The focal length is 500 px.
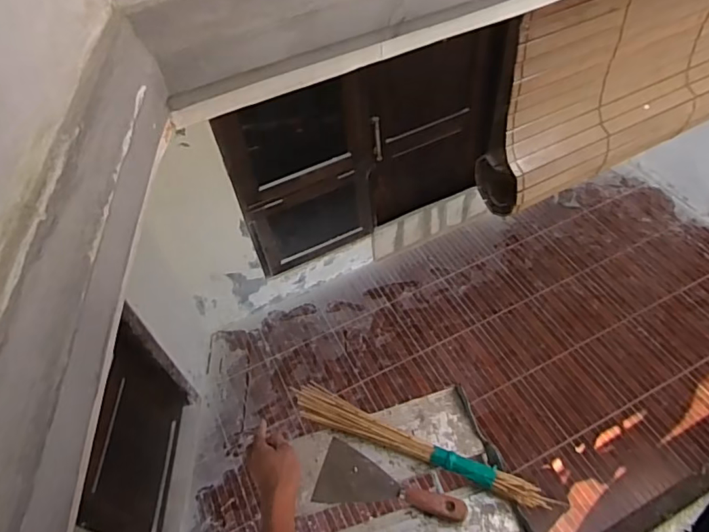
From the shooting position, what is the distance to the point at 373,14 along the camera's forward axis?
16.59 inches

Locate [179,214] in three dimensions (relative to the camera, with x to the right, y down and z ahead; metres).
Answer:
(-0.930, -0.274, 2.664)

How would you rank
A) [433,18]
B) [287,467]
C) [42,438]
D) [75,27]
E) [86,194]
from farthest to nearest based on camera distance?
[287,467]
[433,18]
[75,27]
[86,194]
[42,438]

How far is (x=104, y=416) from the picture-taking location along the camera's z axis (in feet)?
7.191

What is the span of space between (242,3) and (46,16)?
0.151 metres

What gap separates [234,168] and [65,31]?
7.916 feet

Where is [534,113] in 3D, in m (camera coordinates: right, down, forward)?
(0.277, -0.235, 0.769)

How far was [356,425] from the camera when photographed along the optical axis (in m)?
0.726

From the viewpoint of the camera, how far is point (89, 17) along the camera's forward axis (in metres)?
0.319

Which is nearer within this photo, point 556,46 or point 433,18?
point 433,18

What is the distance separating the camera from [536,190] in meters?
0.829

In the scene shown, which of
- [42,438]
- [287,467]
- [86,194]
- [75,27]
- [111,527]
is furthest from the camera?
[111,527]

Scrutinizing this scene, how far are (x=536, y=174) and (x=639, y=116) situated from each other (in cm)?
23.0

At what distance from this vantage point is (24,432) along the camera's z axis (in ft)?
0.625

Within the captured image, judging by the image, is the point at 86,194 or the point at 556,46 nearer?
the point at 86,194

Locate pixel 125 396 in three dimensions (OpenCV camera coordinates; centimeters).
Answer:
(-109.6, 62.6, 239.3)

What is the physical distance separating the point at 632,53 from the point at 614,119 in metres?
0.110

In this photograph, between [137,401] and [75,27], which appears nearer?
[75,27]

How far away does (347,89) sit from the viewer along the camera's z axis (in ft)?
8.814

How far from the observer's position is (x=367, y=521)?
0.666 meters

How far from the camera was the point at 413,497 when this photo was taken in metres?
0.675

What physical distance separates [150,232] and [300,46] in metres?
2.458

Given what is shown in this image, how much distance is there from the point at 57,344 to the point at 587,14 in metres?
0.751
